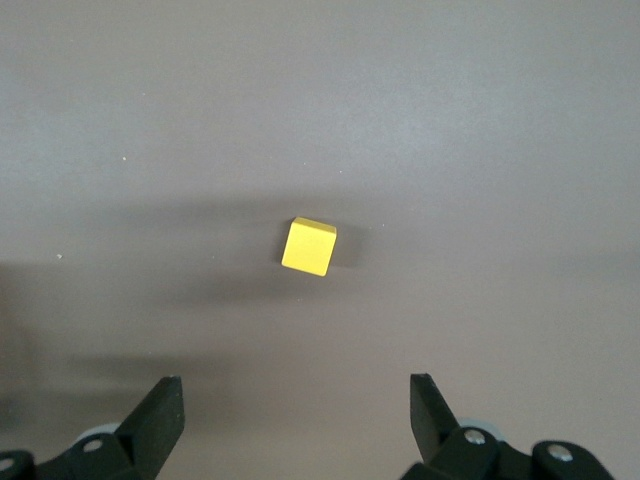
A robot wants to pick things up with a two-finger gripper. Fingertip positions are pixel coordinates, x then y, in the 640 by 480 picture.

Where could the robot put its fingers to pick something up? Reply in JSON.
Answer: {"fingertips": [[280, 236], [339, 252]]}

